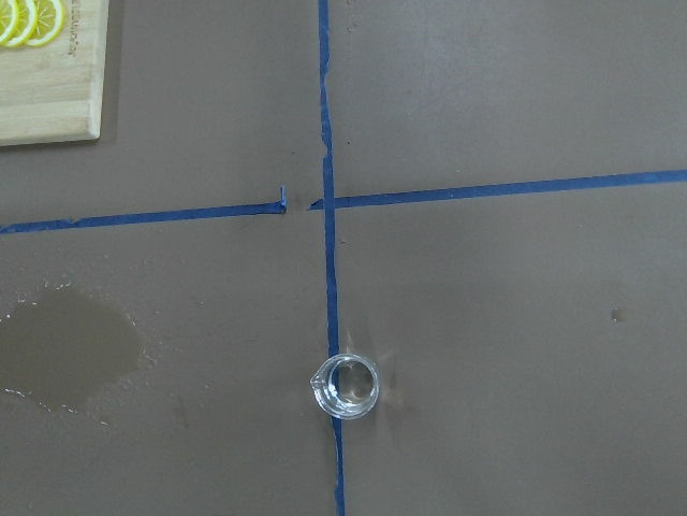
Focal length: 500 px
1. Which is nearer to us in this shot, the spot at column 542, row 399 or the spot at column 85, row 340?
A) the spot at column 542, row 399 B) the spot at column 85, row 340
A
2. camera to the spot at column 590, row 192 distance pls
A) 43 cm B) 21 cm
A
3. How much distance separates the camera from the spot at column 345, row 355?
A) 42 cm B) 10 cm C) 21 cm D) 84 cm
A
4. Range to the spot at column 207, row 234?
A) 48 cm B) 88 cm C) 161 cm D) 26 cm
A
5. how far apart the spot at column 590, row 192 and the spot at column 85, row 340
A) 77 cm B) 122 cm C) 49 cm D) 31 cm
C
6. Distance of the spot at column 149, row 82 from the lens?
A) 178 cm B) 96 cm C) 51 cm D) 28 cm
C
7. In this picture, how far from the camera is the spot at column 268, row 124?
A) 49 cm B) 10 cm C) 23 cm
A
